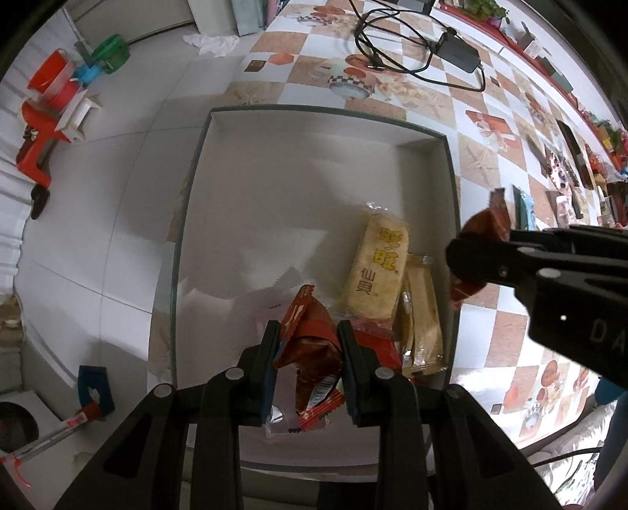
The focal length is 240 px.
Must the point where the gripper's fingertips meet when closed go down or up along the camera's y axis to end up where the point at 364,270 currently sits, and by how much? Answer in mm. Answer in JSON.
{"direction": "up", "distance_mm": 32}

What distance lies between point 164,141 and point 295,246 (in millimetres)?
971

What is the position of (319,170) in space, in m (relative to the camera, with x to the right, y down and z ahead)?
(0.009, -0.081, 0.191)

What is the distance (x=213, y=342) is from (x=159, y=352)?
0.190 ft

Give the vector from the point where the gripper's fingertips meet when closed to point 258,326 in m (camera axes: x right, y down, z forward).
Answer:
(-0.038, 0.011, 0.046)

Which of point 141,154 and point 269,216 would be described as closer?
point 269,216

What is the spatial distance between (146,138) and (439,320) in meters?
1.18

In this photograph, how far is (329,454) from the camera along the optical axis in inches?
6.34

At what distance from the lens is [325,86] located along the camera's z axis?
0.20m

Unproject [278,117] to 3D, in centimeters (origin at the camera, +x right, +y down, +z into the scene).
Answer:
(-2.6, -12.5, 17.3)

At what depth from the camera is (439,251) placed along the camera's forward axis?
0.18m

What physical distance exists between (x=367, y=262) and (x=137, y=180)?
1002 mm

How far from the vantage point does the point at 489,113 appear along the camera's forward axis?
0.695 feet

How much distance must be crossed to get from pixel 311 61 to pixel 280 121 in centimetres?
12.1

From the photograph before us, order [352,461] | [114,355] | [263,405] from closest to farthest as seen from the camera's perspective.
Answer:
[263,405]
[352,461]
[114,355]

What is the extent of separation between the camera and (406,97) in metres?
0.20

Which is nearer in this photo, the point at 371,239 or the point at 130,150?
the point at 371,239

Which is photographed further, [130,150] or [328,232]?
[130,150]

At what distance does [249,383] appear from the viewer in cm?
7.4

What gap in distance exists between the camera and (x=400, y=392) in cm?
6.6

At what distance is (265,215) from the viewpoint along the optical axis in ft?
0.61

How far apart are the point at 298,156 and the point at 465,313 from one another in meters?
0.21

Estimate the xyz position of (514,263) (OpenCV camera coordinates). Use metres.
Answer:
(0.079, -0.001, 0.068)

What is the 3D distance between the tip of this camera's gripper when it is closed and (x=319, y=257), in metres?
0.07

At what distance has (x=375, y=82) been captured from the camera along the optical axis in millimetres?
206

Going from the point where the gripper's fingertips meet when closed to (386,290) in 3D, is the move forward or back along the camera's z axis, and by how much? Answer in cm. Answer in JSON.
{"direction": "forward", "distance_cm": 3.0}

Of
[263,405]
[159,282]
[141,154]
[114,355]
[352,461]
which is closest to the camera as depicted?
[263,405]
